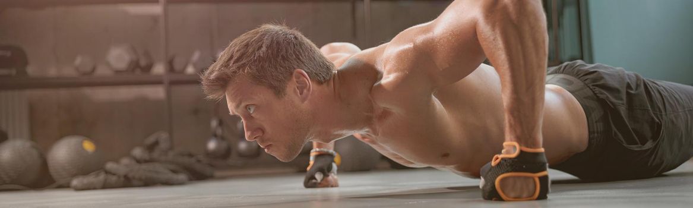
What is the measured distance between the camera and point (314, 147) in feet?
7.55

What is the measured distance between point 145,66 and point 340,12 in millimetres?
1538

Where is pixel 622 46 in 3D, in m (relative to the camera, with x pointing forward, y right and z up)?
(4.44, 1.83, 0.39)

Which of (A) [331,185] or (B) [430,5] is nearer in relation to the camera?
(A) [331,185]

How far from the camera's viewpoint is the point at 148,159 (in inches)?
143

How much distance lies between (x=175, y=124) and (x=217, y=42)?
27.0 inches

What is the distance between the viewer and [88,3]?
4.52 metres

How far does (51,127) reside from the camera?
4.86 m

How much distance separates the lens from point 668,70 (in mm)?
4375

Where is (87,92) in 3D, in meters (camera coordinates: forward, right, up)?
(4.93, -1.91, 0.09)

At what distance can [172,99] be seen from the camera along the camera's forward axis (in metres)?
4.99

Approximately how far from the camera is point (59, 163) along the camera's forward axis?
3.43m

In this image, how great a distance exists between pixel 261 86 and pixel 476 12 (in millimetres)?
481

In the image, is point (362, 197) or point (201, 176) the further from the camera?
point (201, 176)

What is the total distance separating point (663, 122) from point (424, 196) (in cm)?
80

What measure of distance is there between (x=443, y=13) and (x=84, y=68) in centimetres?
357

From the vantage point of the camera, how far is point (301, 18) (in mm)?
5113

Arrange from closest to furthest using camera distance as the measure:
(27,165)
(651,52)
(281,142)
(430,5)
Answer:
1. (281,142)
2. (27,165)
3. (651,52)
4. (430,5)

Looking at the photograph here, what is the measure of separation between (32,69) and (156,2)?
1.06 meters

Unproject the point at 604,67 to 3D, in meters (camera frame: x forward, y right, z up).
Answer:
(2.06, 0.80, 0.11)

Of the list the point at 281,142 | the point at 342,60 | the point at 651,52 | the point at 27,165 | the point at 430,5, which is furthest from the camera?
the point at 430,5

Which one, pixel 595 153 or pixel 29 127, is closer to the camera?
pixel 595 153

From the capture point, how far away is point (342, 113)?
156cm
